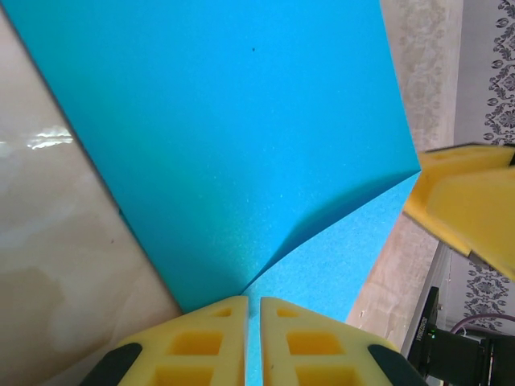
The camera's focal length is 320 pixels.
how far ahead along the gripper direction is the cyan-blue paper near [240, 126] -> 18 mm
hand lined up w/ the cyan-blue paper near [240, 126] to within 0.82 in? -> nope
